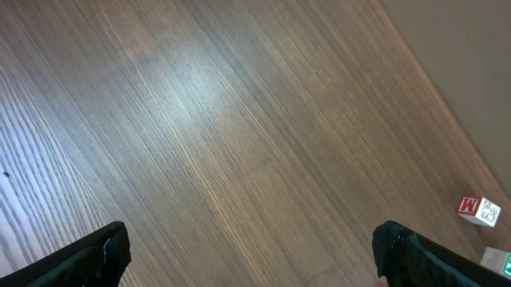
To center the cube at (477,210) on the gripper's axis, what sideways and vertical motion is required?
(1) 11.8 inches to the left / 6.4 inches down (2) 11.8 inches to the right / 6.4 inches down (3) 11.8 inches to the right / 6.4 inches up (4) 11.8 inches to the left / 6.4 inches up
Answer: (2)
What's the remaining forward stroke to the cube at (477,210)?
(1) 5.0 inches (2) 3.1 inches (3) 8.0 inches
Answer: (3)
